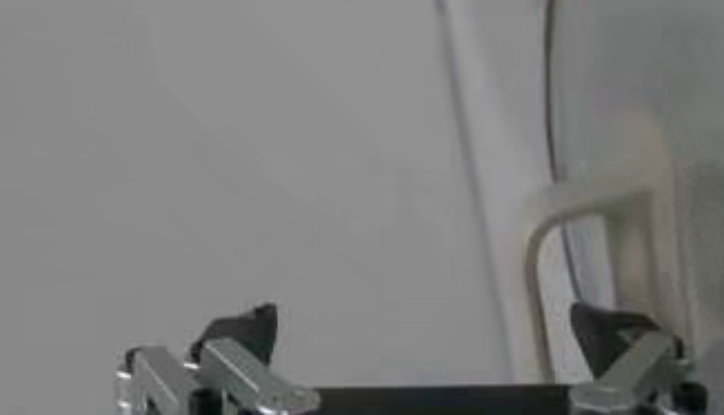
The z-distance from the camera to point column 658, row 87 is 9.0 in.
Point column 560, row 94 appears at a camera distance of 12.5 in.
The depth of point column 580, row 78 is 11.4 in.
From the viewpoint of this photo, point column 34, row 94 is 20.2 in away.
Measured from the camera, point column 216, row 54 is 20.3 in away.
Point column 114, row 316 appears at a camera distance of 21.7 in.
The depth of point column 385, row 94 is 20.8 in.
